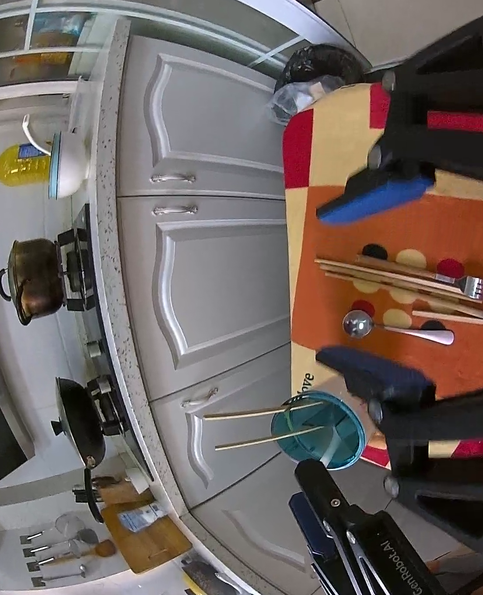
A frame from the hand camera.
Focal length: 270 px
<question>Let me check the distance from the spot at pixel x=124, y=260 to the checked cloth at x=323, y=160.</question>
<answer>39.8 cm</answer>
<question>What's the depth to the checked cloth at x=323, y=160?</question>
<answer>34.5 cm</answer>
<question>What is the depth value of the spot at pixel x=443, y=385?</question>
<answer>27.0 cm</answer>
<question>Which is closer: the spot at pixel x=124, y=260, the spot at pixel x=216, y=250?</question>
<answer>The spot at pixel x=124, y=260</answer>
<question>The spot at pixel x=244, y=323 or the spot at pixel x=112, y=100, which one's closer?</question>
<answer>The spot at pixel x=112, y=100</answer>
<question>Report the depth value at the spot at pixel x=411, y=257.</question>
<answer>28.4 cm</answer>
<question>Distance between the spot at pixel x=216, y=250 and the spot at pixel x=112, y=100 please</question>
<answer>42.4 cm</answer>
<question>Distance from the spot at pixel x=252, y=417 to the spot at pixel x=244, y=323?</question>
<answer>31.4 cm</answer>
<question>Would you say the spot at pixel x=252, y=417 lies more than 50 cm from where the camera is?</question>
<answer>Yes</answer>
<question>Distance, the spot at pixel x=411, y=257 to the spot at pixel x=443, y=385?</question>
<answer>17.8 cm</answer>
